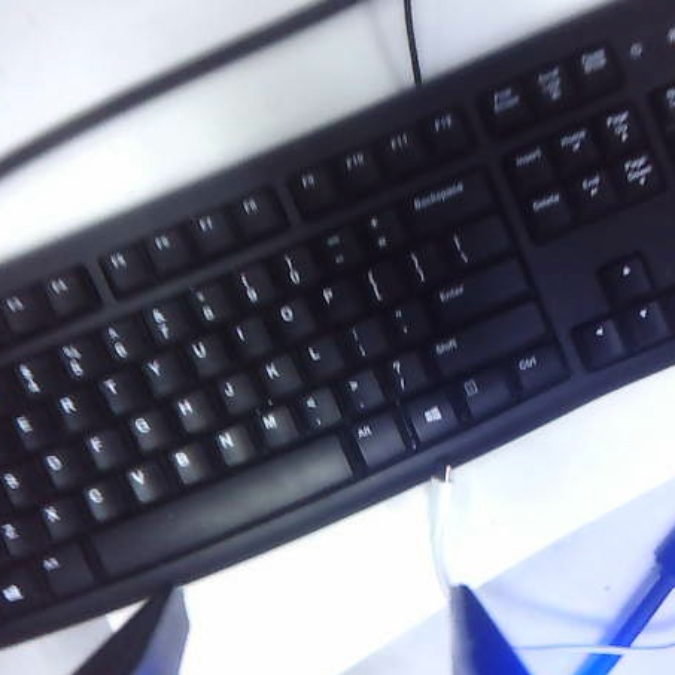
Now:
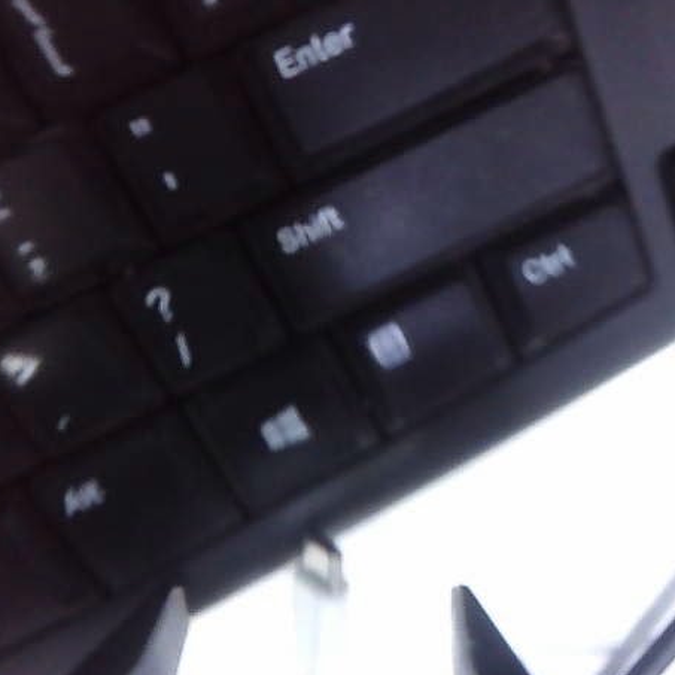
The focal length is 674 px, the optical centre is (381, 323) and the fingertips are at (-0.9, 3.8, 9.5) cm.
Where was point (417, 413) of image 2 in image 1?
[480, 415]
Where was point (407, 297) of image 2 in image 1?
[477, 370]
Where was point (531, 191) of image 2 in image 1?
[521, 337]
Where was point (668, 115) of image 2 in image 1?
[571, 315]
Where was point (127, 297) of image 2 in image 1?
[388, 365]
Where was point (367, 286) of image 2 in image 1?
[464, 365]
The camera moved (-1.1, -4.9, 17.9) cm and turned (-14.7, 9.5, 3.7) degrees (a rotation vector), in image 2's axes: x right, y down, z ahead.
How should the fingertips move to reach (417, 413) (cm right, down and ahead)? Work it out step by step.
In image 1: (480, 415)
Lens distortion: small
With the camera's turn undone = (480, 415) rotated by (14.7, -9.5, -3.7) degrees = (367, 238)
Disparity in y = 238 − 413 = -175 px
Pixels from centre = 238 − 323 = -85 px
Depth = (focal length × move down − pixels from centre × move ahead) / disparity = (674 × (-4.9) − (-85) × 17.9) / (-175) = (-3302.6 − (-1521.5)) / (-175) = -1781.1 / (-175) = 10.2 cm
Right of the camera = (x − centre x) × depth / focal length = (417 − 381) × 10.2 / 674 = 0.5 cm
Down from the camera = (y − centre y) × depth / focal length = (413 − 323) × 10.2 / 674 = 1.4 cm
From the fingertips = (right, down, depth) − fingertips = (0.5, 1.4, 10.2) − (-0.9, 3.8, 9.5) = (1.4, -2.4, 0.7) cm
Between the fingers? no
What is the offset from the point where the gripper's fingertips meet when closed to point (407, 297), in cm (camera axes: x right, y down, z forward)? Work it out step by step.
In image 1: (477, 370)
Lens distortion: small
With the camera's turn undone = (477, 370) rotated by (14.7, -9.5, -3.7) degrees = (362, 193)
Disparity in y = 193 − 297 = -104 px
Pixels from centre = 193 − 323 = -130 px
Depth = (focal length × move down − pixels from centre × move ahead) / disparity = (674 × (-4.9) − (-130) × 17.9) / (-104) = (-3302.6 − (-2327)) / (-104) = -975.6 / (-104) = 9.4 cm
Right of the camera = (x − centre x) × depth / focal length = (407 − 381) × 9.4 / 674 = 0.4 cm
Down from the camera = (y − centre y) × depth / focal length = (297 − 323) × 9.4 / 674 = -0.4 cm
From the fingertips = (right, down, depth) − fingertips = (0.4, -0.4, 9.4) − (-0.9, 3.8, 9.5) = (1.3, -4.2, -0.1) cm
Between the fingers? no
